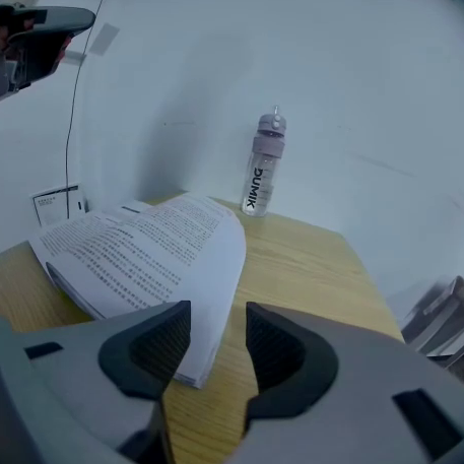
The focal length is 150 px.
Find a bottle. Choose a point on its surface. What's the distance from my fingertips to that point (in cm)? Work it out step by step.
Where the fingertips would meet: pixel (207, 297), depth ≈ 10.7 cm
Bottle: pixel (266, 163), depth ≈ 37.0 cm
Ahead = object depth − fingertip depth = 37.0 − 10.7 = 26.3 cm
Right of the fingertips ≈ 13.6 cm
Down from the fingertips ≈ -21.3 cm
Distance = √(ahead² + right² + down²) = √(26.3² + 13.6² + (-21.3)²) = 36.5 cm
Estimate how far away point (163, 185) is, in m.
0.63
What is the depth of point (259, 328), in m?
0.08
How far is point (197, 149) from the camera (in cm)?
51.7
